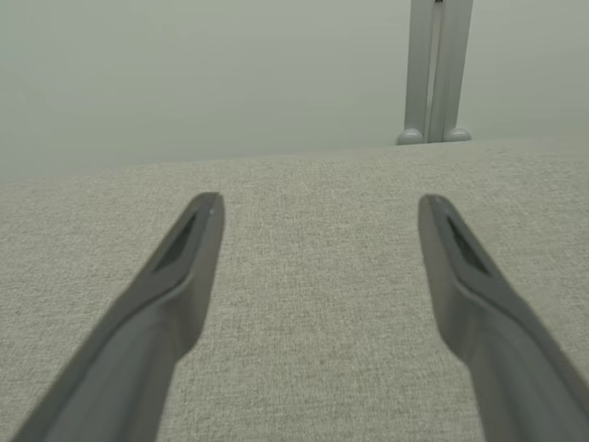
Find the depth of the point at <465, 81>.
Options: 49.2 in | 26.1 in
26.1 in
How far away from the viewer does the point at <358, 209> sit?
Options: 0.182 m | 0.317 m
0.317 m
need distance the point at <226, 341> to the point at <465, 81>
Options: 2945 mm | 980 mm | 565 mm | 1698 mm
565 mm
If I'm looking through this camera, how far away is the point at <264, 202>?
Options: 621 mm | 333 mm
333 mm
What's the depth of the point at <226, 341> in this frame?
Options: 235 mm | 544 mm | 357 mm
235 mm
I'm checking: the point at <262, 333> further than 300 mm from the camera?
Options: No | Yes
No
